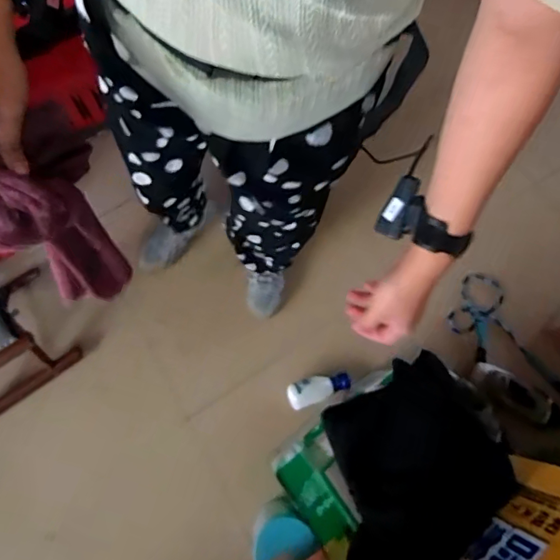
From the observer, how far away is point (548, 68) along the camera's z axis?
1.238ft

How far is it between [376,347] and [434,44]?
0.929 m

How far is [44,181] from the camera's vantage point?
1.329 ft

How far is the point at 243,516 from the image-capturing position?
1247mm

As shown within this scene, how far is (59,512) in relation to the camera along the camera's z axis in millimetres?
1220

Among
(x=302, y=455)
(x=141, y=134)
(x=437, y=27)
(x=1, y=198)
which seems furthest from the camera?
(x=302, y=455)

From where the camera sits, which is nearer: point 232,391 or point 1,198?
point 1,198

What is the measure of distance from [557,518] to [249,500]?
0.755m

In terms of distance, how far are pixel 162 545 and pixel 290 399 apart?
424 millimetres

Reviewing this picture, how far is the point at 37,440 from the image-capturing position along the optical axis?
1228mm

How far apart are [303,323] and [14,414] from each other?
741 mm

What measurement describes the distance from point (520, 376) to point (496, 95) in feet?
3.450

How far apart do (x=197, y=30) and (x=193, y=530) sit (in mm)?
1182

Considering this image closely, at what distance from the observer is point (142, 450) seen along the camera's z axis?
129.8 centimetres

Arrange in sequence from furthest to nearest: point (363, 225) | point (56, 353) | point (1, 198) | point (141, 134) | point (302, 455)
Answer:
point (363, 225) > point (56, 353) > point (302, 455) > point (141, 134) > point (1, 198)

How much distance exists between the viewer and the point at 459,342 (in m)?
1.364

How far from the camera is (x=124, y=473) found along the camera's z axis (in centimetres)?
127.6

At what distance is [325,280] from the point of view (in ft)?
4.537

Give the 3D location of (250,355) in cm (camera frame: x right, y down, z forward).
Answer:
(-8.4, 18.6, 137.6)

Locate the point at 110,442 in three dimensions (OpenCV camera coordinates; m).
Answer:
(-0.423, 0.383, 1.286)

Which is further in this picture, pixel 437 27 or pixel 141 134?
pixel 141 134

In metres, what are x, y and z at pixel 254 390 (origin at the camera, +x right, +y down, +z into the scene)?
(-0.072, 0.266, 1.349)

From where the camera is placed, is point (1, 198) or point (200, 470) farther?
point (200, 470)
